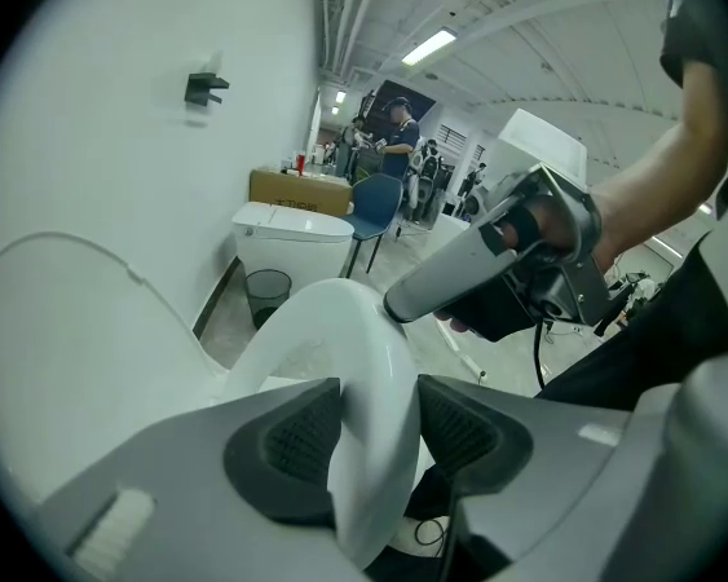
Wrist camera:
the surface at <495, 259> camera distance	0.09 m
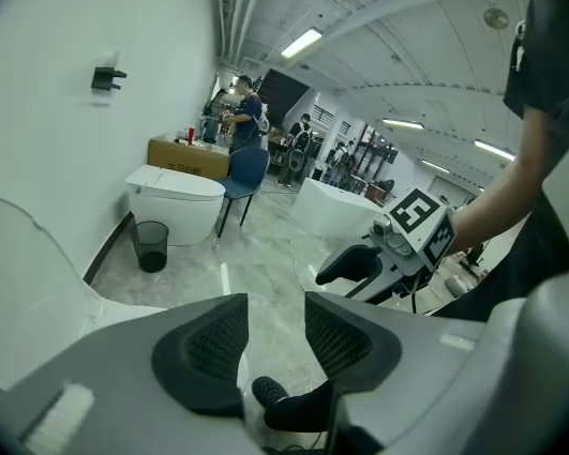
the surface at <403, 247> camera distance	0.18 m
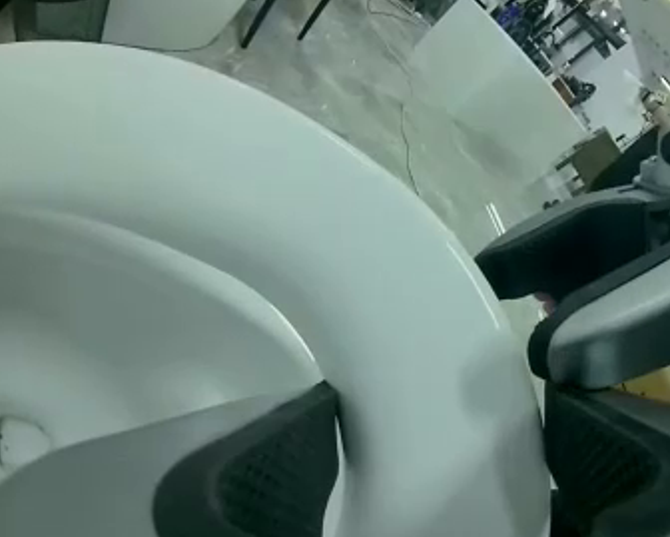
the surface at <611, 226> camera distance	0.10 m
